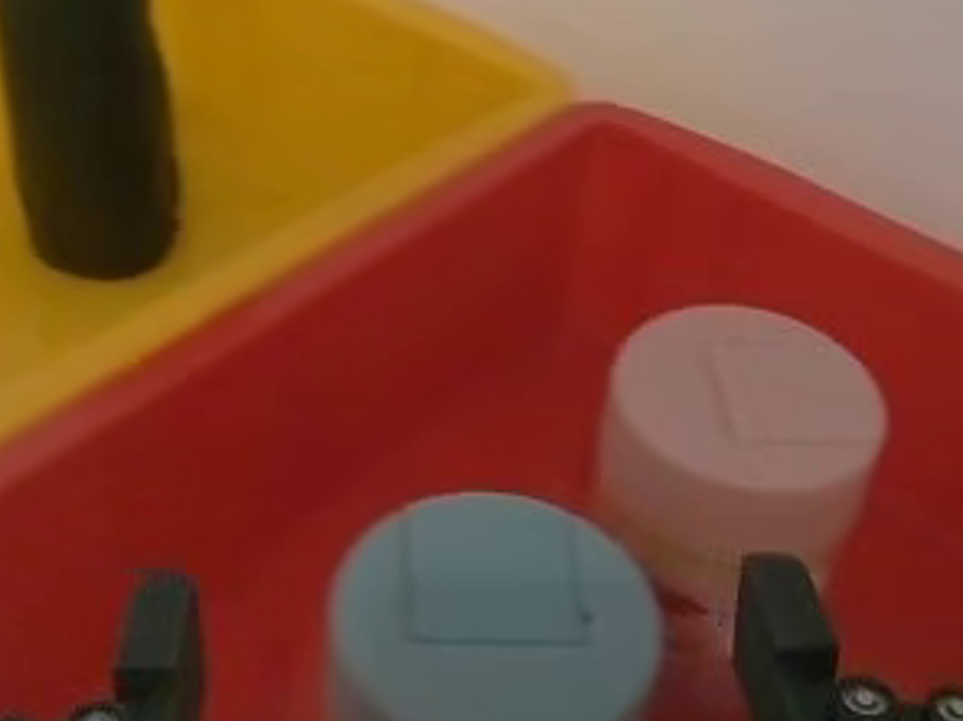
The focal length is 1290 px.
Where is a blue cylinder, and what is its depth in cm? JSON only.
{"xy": [494, 654], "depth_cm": 18.7}
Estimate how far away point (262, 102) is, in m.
0.447
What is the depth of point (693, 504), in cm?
22.5
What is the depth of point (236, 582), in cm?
29.8
